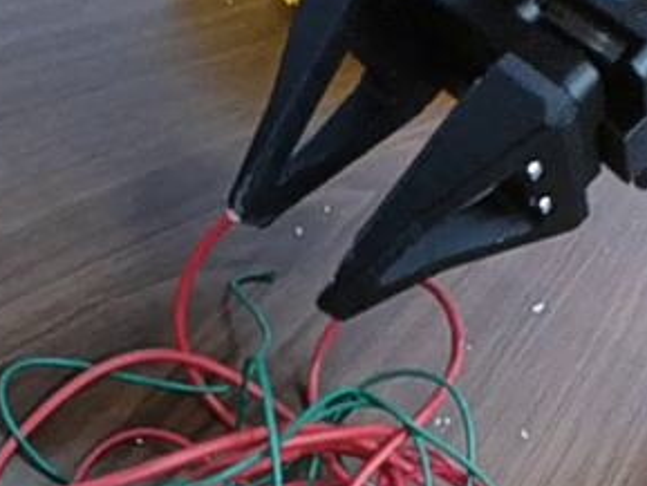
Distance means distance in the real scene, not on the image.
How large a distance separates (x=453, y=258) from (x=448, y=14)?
6.4 centimetres

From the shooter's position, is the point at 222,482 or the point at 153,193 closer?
the point at 222,482

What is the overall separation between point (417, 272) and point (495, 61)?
0.06 m

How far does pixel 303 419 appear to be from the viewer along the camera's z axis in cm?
16.6

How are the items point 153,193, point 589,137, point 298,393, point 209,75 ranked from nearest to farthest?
point 589,137 → point 298,393 → point 153,193 → point 209,75

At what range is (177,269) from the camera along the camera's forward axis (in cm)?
25.2

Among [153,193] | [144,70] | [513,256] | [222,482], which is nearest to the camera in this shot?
[222,482]

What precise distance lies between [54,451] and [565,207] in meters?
0.15

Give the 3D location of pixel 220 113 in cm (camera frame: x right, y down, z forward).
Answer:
(-4.4, -5.6, 32.0)

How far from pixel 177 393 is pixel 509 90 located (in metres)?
0.13

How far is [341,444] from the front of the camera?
176 mm

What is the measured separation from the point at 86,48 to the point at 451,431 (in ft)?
0.71

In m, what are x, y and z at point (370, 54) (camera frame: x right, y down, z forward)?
(0.014, -0.054, 0.214)

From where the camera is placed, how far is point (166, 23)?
0.35 metres

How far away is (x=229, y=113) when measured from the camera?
32.3cm

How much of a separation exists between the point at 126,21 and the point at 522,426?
25.0 centimetres

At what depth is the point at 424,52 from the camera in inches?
8.49

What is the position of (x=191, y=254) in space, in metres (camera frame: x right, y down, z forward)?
(-0.046, 0.004, 0.259)

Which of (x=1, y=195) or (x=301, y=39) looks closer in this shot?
(x=301, y=39)

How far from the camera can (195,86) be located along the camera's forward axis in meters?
0.33

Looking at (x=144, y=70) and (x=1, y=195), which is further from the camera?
(x=144, y=70)

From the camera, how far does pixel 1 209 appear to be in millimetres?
232

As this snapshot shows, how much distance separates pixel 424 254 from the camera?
7.73 inches
